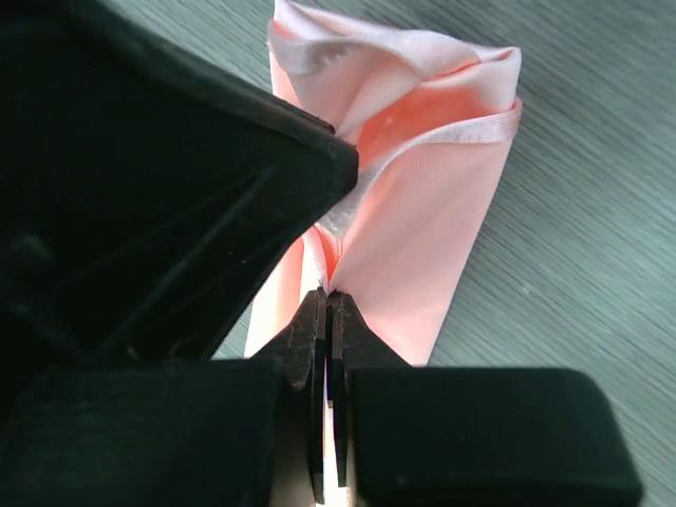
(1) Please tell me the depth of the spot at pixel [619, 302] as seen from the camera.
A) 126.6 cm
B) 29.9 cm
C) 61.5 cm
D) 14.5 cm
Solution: D
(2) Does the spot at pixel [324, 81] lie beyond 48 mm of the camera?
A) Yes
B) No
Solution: A
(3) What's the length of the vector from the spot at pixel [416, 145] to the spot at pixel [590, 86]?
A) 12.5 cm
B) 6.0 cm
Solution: B
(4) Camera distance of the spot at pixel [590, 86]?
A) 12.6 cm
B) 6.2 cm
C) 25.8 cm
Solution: A
